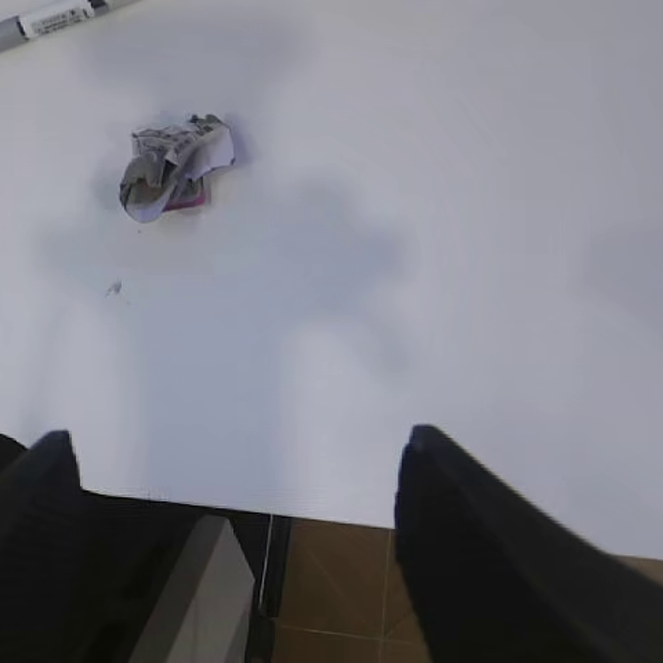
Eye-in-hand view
Input: Would a rightward sideways sweep of the gripper, in the camera's view, be the direction that could clip the grey pen located at 18,31?
Output: no
Input: If a wipe transition reveals the image starting from the right edge, is the gripper revealed before or after the grey pen located at 18,31?
Output: before
Input: If a loop walks image rows from top to bottom, which of the grey pen located at 18,31 or the paper ball located at 171,166 does it hit last?
Output: the paper ball
